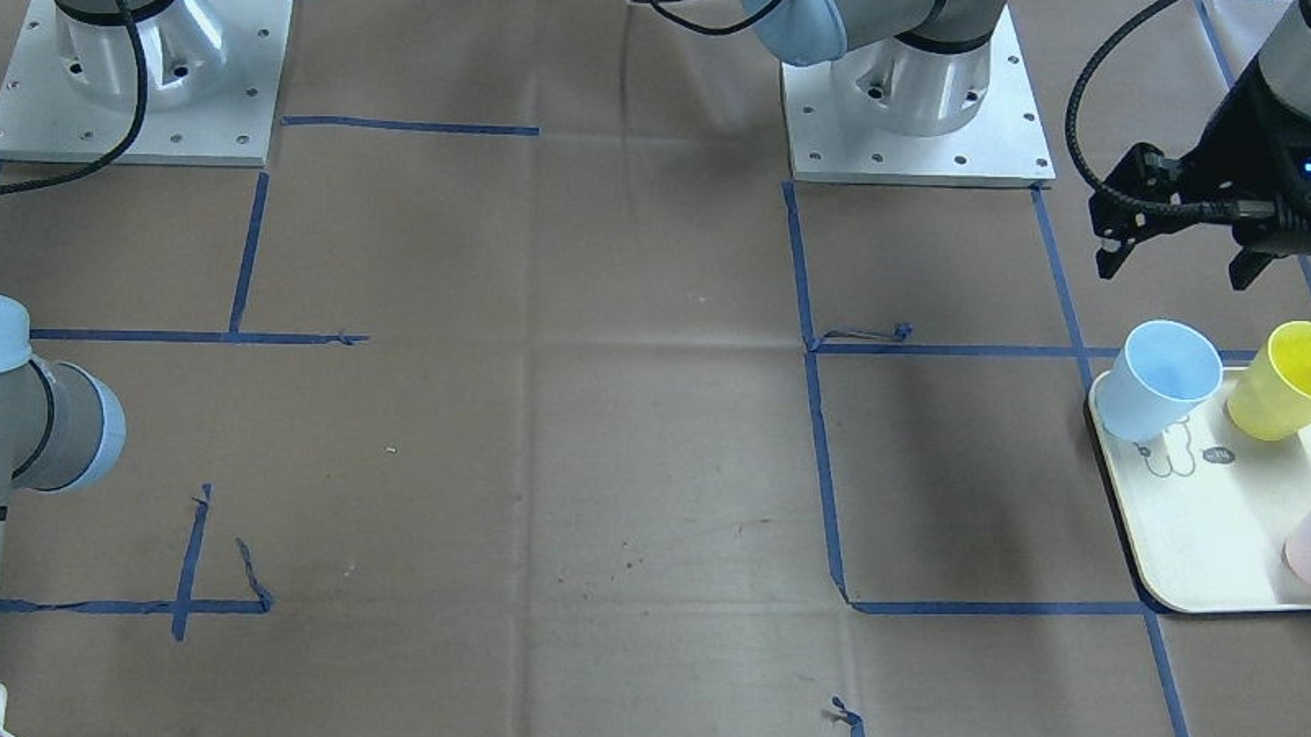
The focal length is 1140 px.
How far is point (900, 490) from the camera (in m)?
0.92
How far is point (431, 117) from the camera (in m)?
1.10
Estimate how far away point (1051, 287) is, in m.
1.03
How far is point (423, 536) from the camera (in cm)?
88.0
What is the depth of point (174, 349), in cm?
95.0
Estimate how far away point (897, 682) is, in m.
0.83
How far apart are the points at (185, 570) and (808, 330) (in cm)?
54.4
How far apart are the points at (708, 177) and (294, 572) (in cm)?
52.7
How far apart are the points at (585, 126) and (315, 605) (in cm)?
52.9
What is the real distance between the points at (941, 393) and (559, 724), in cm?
42.7
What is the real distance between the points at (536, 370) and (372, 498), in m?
0.17
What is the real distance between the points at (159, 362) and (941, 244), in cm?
69.4
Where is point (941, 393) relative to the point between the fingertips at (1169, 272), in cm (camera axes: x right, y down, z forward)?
-9.8, 7.4, 19.5
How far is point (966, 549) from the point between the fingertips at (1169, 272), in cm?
25.6
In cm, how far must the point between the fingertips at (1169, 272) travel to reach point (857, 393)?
26.8
